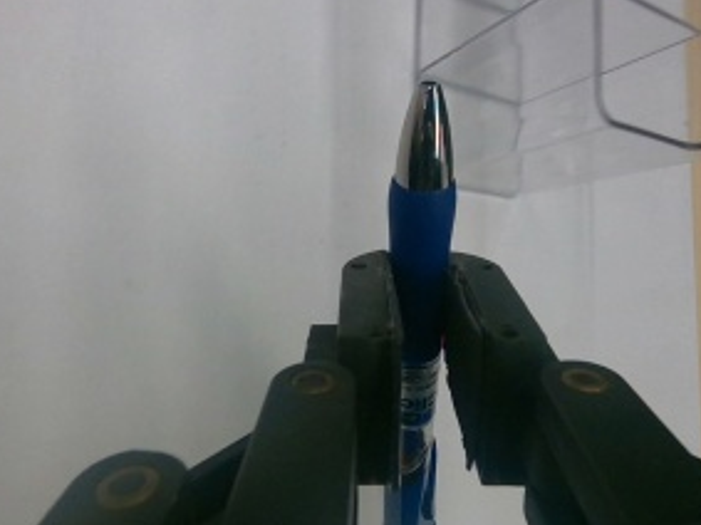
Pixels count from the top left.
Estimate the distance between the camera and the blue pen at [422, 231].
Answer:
8.6 cm
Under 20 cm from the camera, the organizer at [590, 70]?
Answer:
yes
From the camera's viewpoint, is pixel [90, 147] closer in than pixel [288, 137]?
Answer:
yes
